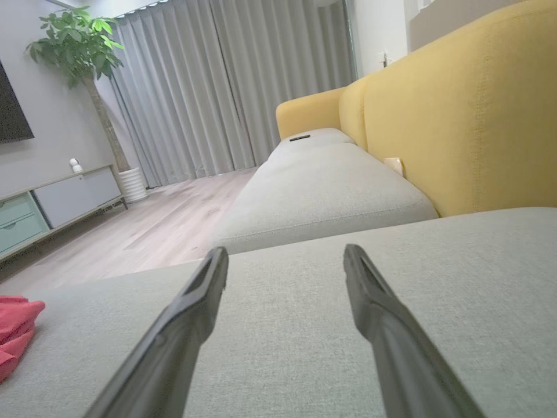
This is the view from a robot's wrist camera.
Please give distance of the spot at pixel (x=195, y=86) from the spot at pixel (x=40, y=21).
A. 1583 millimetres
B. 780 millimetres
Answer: A
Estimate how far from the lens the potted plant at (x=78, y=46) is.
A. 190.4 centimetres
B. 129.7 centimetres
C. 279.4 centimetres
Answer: C
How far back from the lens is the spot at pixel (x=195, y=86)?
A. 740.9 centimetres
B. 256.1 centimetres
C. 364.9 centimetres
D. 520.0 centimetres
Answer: C
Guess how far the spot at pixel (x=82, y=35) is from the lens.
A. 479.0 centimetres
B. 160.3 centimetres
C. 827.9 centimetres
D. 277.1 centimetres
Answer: D
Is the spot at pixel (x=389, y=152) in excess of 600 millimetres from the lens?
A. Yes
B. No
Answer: A
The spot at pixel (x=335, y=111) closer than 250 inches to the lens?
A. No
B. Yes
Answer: B
